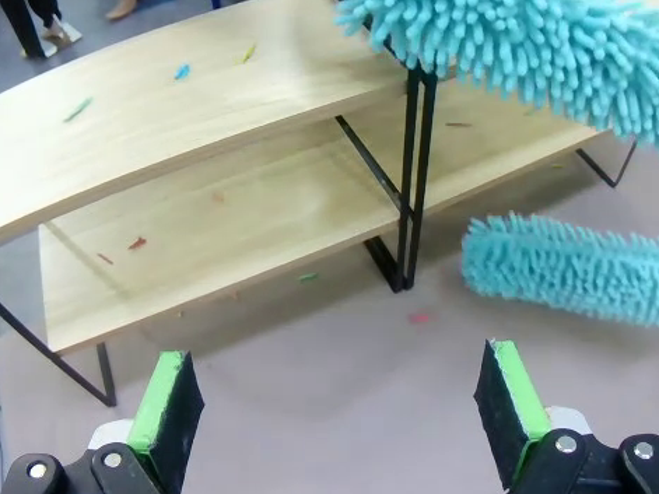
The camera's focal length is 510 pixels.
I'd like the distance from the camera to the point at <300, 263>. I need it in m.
0.517 meters from the camera.
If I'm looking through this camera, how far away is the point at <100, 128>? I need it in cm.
Looks like 37.8 centimeters.
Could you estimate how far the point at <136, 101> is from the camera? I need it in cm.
The depth is 39.4 centimeters.
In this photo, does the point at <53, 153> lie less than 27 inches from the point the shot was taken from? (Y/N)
Y
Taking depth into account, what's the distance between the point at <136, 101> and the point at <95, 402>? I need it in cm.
roughly 40.7 centimeters
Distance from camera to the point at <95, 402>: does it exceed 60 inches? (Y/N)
N
